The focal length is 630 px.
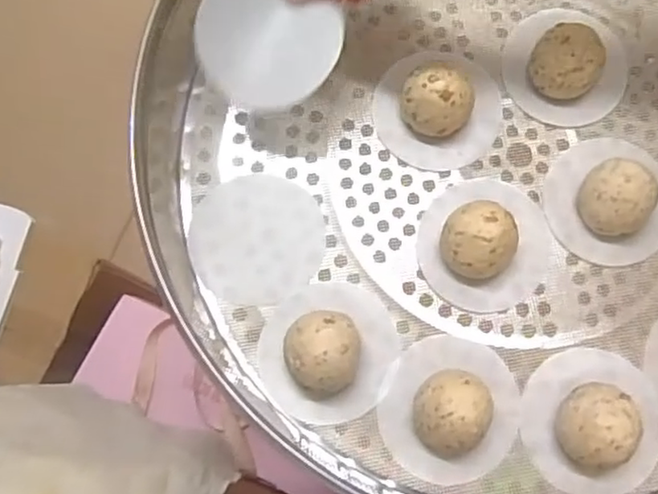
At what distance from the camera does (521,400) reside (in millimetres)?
427

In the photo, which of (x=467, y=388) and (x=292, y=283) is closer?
(x=467, y=388)

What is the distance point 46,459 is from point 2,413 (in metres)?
0.06

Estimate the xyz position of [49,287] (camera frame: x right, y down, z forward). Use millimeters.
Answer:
(-342, 49, 829)

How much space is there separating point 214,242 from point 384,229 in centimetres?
12.3

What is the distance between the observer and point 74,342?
816mm

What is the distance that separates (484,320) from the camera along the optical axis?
1.454 ft

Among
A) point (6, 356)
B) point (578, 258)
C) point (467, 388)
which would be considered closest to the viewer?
point (467, 388)

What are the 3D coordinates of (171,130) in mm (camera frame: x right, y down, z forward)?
(-116, -87, 485)

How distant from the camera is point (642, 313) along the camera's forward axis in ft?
1.43

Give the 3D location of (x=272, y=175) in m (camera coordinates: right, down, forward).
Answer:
(-0.041, -0.053, 0.475)

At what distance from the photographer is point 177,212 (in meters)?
0.47

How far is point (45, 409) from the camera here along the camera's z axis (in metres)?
0.53

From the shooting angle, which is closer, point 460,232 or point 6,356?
point 460,232

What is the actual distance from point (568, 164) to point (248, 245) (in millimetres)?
245

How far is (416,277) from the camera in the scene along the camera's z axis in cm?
45.4

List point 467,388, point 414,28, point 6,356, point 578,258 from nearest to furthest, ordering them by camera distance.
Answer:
1. point 467,388
2. point 578,258
3. point 414,28
4. point 6,356

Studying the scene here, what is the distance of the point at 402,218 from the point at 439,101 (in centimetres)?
8.9

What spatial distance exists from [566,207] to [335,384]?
0.21m

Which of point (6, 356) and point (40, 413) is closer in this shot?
point (40, 413)

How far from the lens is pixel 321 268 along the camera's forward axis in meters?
0.46

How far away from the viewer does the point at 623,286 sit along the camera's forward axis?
43.7cm

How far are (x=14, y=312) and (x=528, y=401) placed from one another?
647 millimetres
